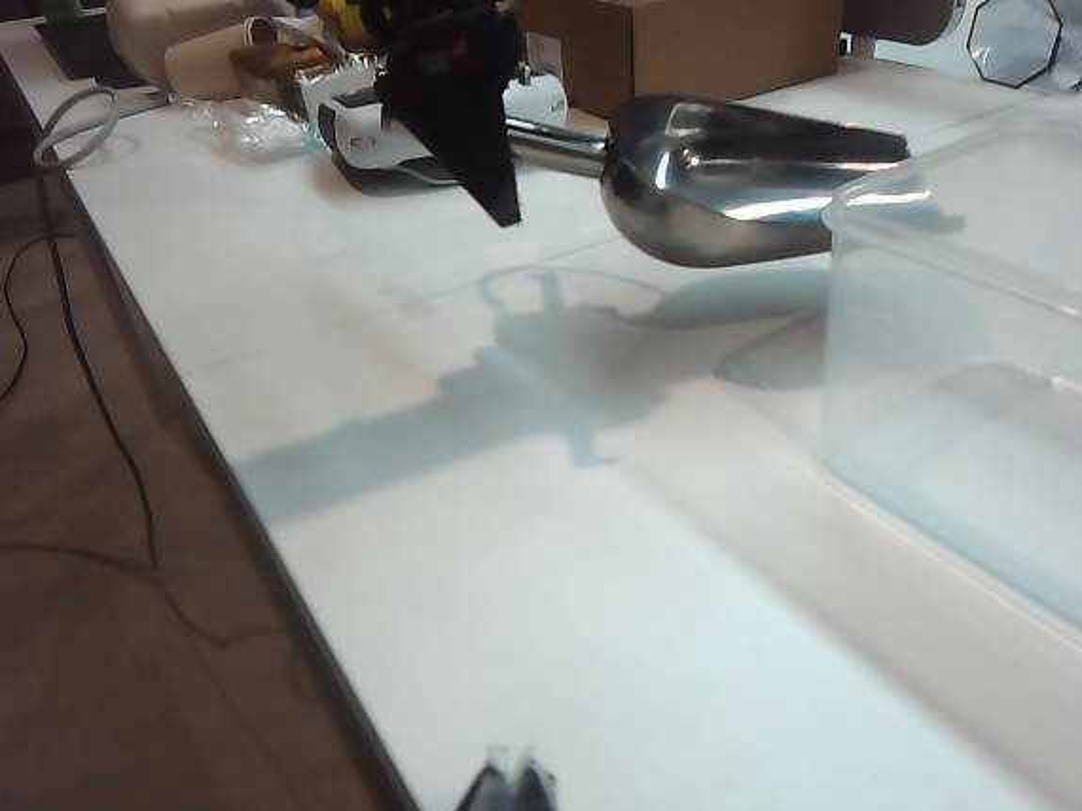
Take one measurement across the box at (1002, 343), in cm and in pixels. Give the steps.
Physical span ≈ 16.6 cm
Opposite edges: (1002, 126), (1002, 580)
Apparent span = 580 - 126 = 454 px
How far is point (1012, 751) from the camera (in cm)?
23.5
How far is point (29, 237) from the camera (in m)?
2.584
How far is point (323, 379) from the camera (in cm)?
42.4
